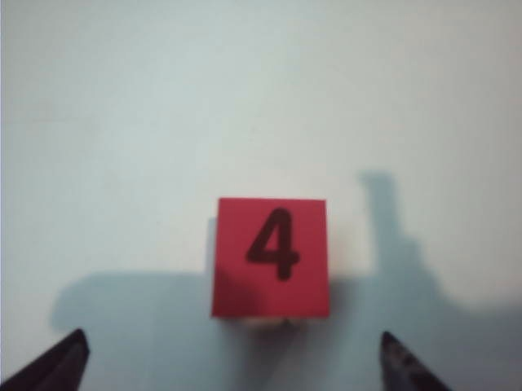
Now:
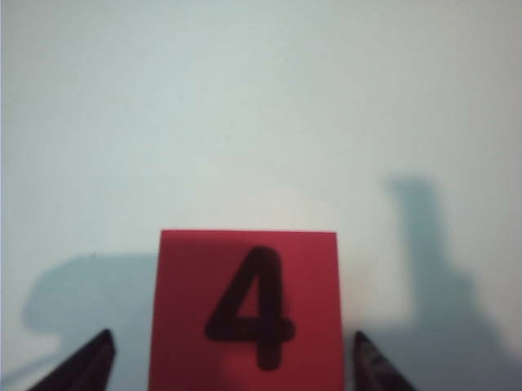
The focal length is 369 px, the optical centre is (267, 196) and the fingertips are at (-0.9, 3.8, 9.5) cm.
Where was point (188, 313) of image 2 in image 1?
[235, 246]
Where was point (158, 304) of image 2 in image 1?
[218, 241]
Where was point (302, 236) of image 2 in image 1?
[304, 202]
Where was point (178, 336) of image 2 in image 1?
[230, 259]
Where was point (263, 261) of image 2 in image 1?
[281, 216]
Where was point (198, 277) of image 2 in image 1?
[242, 225]
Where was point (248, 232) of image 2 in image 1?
[272, 199]
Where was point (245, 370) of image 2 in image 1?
[269, 281]
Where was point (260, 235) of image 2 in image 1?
[279, 201]
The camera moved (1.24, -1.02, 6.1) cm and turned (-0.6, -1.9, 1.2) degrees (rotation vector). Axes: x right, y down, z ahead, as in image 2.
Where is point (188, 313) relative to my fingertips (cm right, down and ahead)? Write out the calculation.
Match in image 1: (235, 246)
Lens distortion: small
With the camera's turn undone = (235, 246) rotated by (0.6, 1.9, -1.2) degrees = (248, 242)
Disparity in y = 242 - 313 = -71 px
Pixels from centre = 242 - 196 = 46 px
Depth = (focal length × move down - pixels from centre × move ahead) / disparity = (369 × (-1.02) - 46 × 6.1) / (-71) = (-376.38 - 280.6) / (-71) = -656.98 / (-71) = 9.3 cm
Right of the camera = (x - centre x) × depth / focal length = (188 - 267) × 9.3 / 369 = -2.0 cm
Down from the camera = (y - centre y) × depth / focal length = (313 - 196) × 9.3 / 369 = 2.9 cm
Offset = (right, down, depth) - fingertips = (-2.0, 2.9, 9.3) - (-0.9, 3.8, 9.5) = (-1.1, -0.9, -0.2) cm
Would closing now pinch that exact spot? yes
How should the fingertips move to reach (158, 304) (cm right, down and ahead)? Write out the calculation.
Match in image 1: (218, 241)
Lens distortion: small
With the camera's turn undone = (218, 241) rotated by (0.6, 1.9, -1.2) degrees = (231, 238)
Disparity in x = 231 - 158 = 73 px
Pixels from centre = 231 - 267 = -36 px
Depth = (focal length × move right - pixels from centre × move ahead) / disparity = (369 × 1.24 - (-36) × 6.1) / 73 = (457.56 - (-219.6)) / 73 = 677.16 / 73 = 9.3 cm
Right of the camera = (x - centre x) × depth / focal length = (158 - 267) × 9.3 / 369 = -2.7 cm
Down from the camera = (y - centre y) × depth / focal length = (304 - 196) × 9.3 / 369 = 2.7 cm
Offset = (right, down, depth) - fingertips = (-2.7, 2.7, 9.3) - (-0.9, 3.8, 9.5) = (-1.8, -1.1, -0.2) cm
Would closing now pinch that exact spot? maybe
